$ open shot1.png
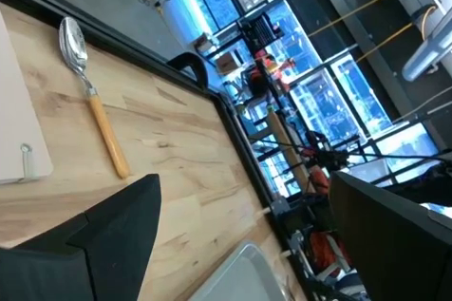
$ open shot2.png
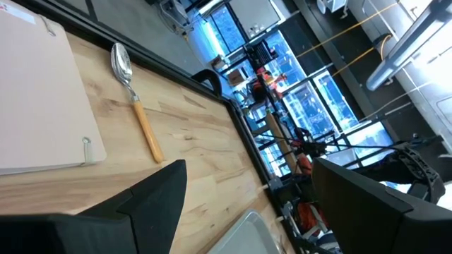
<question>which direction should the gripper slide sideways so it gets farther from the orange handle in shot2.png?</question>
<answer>right</answer>
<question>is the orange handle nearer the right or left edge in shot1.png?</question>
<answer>left</answer>
